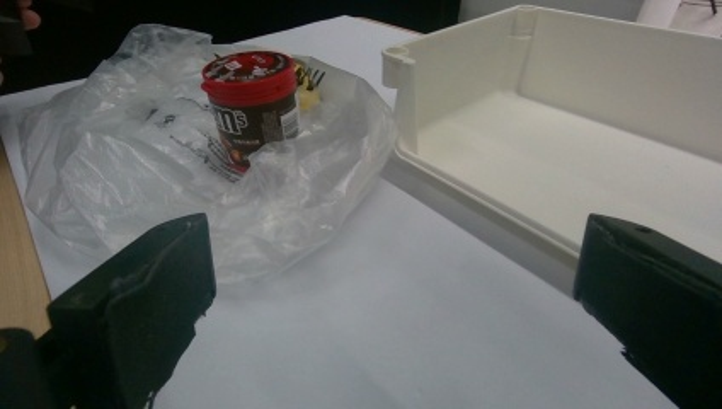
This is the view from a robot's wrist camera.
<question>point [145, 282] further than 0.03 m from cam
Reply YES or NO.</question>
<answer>YES.</answer>
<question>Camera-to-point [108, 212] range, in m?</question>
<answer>0.210 m.</answer>
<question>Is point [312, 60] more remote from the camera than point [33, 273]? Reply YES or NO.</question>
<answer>YES.</answer>
